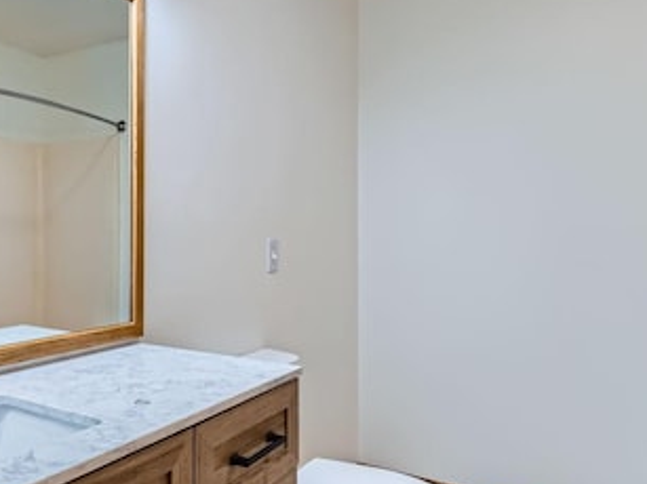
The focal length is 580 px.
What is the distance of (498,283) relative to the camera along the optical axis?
8.33 ft

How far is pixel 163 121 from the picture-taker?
1.56 metres

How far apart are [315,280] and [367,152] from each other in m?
0.75

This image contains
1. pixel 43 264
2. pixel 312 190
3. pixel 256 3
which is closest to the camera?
pixel 43 264

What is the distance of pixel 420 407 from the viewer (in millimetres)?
2665

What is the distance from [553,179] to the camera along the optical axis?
8.07 feet

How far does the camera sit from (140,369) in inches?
47.7

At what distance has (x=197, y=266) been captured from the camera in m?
1.70

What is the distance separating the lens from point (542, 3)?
2491 millimetres

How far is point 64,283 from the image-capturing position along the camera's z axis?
1.31m

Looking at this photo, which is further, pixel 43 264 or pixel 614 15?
pixel 614 15

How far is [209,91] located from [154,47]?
0.25 m

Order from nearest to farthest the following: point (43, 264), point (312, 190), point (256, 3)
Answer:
point (43, 264)
point (256, 3)
point (312, 190)

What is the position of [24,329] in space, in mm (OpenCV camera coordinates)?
(-671, 196, 1200)

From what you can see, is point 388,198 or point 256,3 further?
point 388,198

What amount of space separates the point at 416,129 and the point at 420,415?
1.29m

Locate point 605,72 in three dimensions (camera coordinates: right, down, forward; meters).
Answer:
(1.05, -0.65, 2.40)

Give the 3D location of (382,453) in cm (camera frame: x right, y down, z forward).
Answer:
(25, 98, 273)

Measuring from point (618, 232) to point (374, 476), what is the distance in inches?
53.0

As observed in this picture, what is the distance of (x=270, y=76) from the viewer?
207 centimetres

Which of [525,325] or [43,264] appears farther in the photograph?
[525,325]

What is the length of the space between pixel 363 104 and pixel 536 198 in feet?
2.87

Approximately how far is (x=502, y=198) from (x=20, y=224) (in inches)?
76.1
